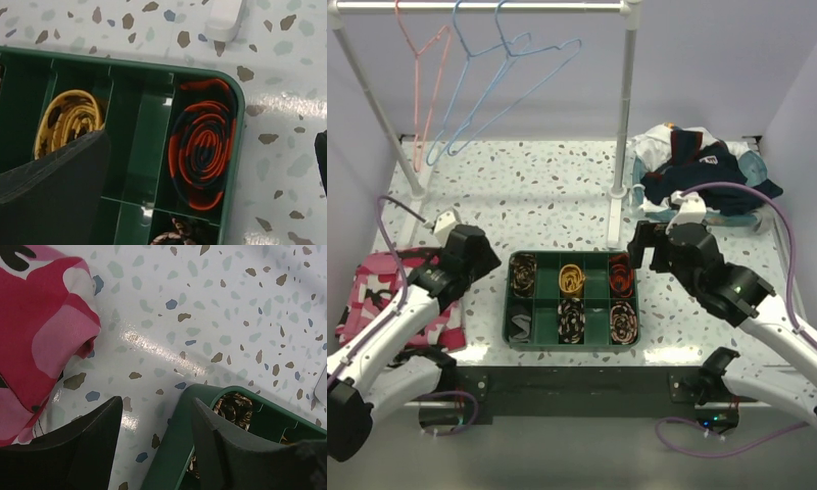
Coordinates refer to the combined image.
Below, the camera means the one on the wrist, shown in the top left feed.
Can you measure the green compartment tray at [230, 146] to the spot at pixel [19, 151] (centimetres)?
22.8cm

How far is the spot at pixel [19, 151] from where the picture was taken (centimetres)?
40.1cm

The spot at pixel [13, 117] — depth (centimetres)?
38.9cm

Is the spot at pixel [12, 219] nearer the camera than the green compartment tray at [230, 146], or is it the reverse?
the spot at pixel [12, 219]

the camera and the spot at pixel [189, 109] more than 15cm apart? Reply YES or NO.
YES

